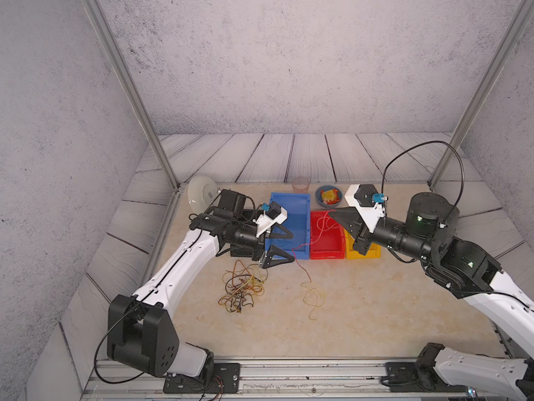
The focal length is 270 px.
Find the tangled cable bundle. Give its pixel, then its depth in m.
(241, 285), 0.904 m
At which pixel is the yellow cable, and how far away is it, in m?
(323, 280), 0.948 m
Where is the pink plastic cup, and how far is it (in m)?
(299, 185), 1.147 m
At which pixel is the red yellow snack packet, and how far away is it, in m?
(332, 195), 1.136 m
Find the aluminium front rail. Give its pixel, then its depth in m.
(281, 382), 0.745 m
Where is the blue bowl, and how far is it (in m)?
(332, 196), 1.136 m
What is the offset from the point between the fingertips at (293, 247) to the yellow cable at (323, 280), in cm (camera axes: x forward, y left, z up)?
23.5, -10.9, -15.1
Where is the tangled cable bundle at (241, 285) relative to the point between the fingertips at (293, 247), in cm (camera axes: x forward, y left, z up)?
19.1, 16.7, -15.4
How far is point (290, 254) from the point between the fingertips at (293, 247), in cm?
3.7
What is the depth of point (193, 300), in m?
0.894
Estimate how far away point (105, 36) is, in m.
0.793
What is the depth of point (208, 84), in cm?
93.3
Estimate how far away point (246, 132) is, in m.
1.074
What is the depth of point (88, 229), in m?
0.739
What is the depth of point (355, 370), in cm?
76.2
